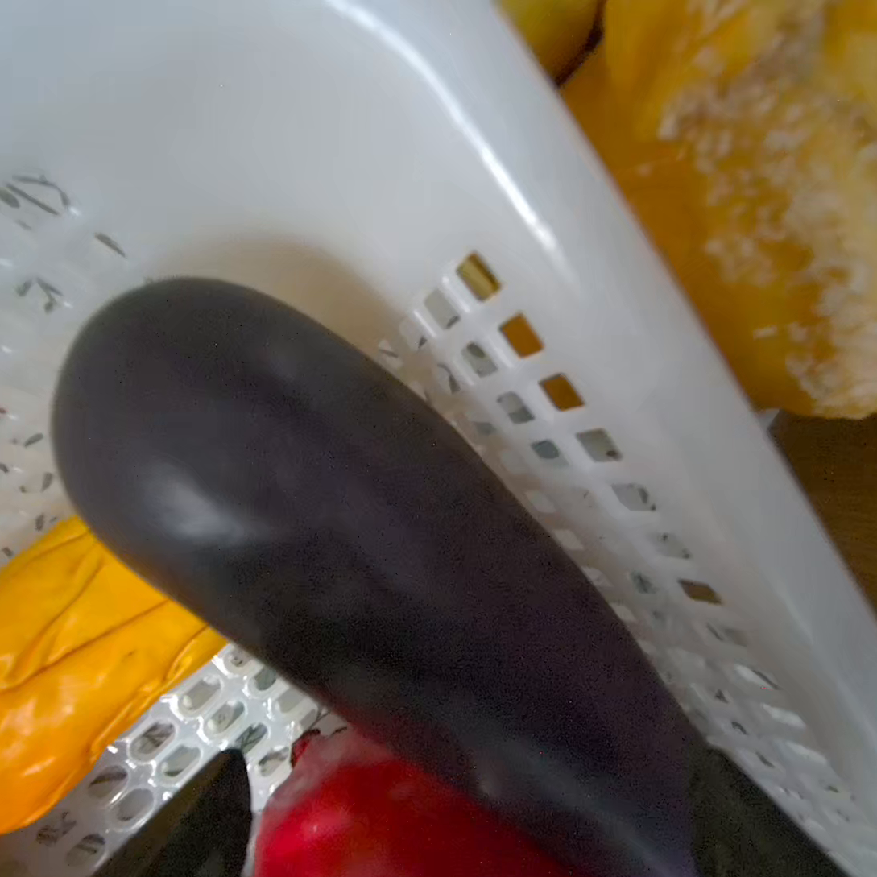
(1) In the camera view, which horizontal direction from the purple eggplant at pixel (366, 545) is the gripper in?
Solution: right
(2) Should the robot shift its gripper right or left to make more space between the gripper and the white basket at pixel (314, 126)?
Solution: right
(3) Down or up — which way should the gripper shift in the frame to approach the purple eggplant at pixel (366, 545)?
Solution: up
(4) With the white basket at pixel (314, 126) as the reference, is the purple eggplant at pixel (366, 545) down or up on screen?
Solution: down
